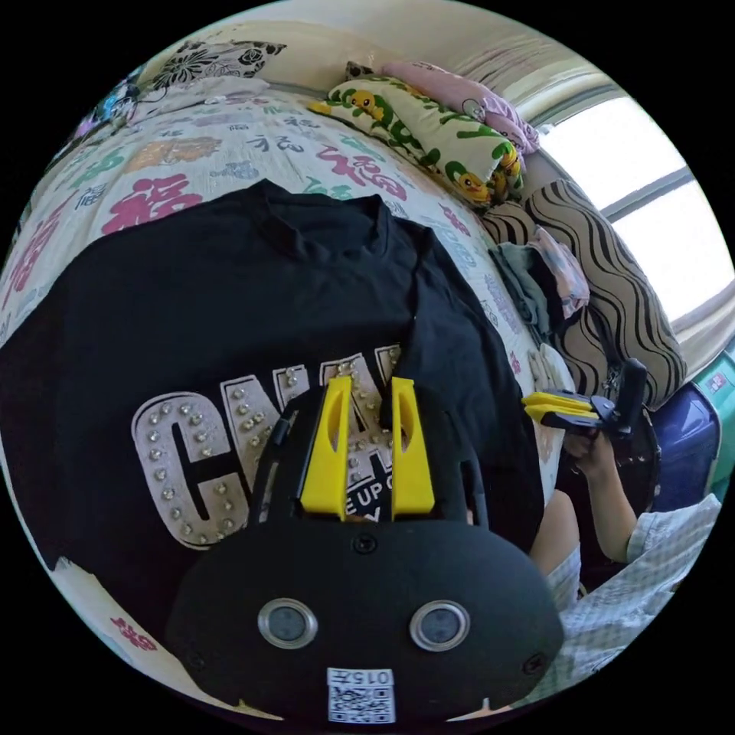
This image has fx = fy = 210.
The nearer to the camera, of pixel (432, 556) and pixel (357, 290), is pixel (432, 556).
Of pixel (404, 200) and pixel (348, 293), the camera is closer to pixel (348, 293).
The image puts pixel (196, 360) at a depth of 125 mm.
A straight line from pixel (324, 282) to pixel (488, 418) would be 273 mm long.
